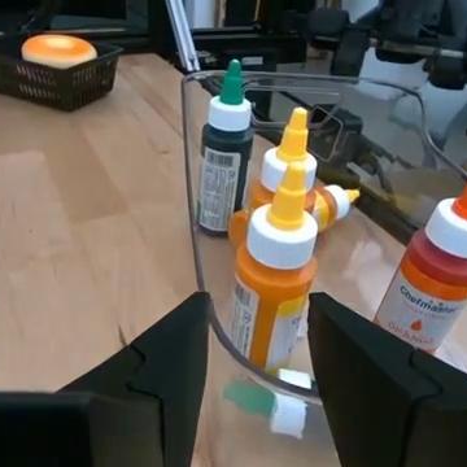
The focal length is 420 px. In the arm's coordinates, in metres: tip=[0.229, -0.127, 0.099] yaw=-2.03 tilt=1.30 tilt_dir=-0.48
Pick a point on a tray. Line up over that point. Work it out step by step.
Tray: at (354, 269)
Spot straight below the gripper: below the picture
Gap right in the picture ≈ 0.100 m
Gap up in the picture ≈ 0.160 m
Picture right, in the arm's axes = (cos(yaw), sin(yaw)) = (cos(-2.03), sin(-2.03)) = (-0.443, -0.896)
Picture up, in the arm's axes = (-sin(yaw), cos(yaw)) = (0.896, -0.443)
Move = gap right · picture right + gap up · picture up = 0.100 · (-0.443, -0.896) + 0.160 · (0.896, -0.443) = (0.099, -0.160) m
New position = tip + move = (0.229, -0.127) + (0.099, -0.160) = (0.328, -0.287) m
Distance to move = √(0.099² + (-0.160)²) = 0.188 m
Lined up before moving (within 0.02 m)? 0.188 ≥ 0.02, so no
